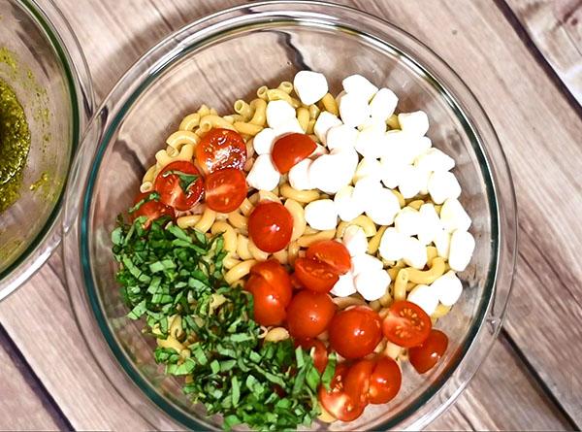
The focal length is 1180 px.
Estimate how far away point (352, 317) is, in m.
0.592
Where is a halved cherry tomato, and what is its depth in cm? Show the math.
Pixel: (339, 398)
Edges: (336, 366), (347, 420)
Apparent size = sqrt((347 - 336)**2 + (420 - 366)**2) = 55 px
True size ~ 2.8 cm
Distance from the camera = focal length * true size / apparent size = 1180 * 2.8 / 55 = 60.1 cm
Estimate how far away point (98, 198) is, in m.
0.621
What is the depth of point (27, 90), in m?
0.640
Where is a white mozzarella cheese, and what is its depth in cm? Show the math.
Pixel: (461, 249)
Edges: (457, 271), (465, 231)
Apparent size = sqrt((465 - 457)**2 + (271 - 231)**2) = 41 px
True size ~ 2.1 cm
Distance from the camera = focal length * true size / apparent size = 1180 * 2.1 / 41 = 60.4 cm
